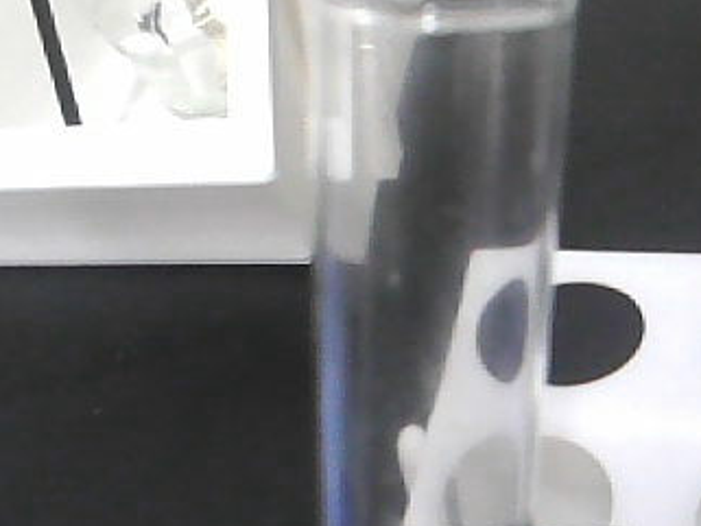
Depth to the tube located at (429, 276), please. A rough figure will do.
Approx. 3 in.
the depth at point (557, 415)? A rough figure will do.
Approx. 10 in.
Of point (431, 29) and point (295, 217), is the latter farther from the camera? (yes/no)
Yes.
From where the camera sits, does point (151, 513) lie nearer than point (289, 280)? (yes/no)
Yes.
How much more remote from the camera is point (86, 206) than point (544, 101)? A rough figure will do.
Approx. 10 in.
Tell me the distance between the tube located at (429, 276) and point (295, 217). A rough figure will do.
Approx. 9 in.
